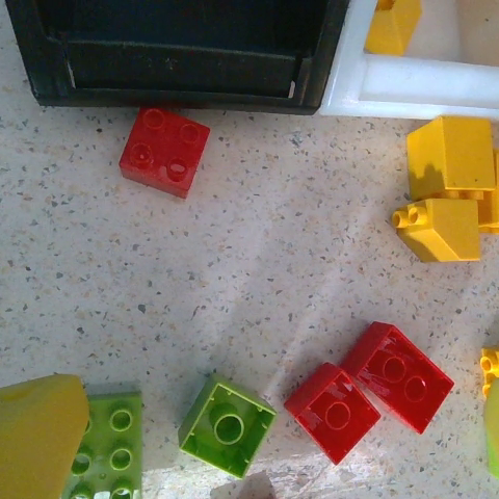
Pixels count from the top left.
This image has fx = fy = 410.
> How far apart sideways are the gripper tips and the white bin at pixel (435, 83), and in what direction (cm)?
Looks like 7 centimetres to the right.
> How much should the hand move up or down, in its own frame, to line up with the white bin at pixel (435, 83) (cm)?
For the arm to point straight at the white bin at pixel (435, 83), its up/down shift in gripper coordinates is 6 centimetres up.
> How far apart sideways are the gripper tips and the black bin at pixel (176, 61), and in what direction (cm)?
Looks like 4 centimetres to the left.
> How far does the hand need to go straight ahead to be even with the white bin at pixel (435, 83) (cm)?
14 centimetres ahead.
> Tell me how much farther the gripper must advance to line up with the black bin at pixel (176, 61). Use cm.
11 centimetres or so.
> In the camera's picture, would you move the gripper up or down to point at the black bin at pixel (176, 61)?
Shift up, then it points at the black bin at pixel (176, 61).
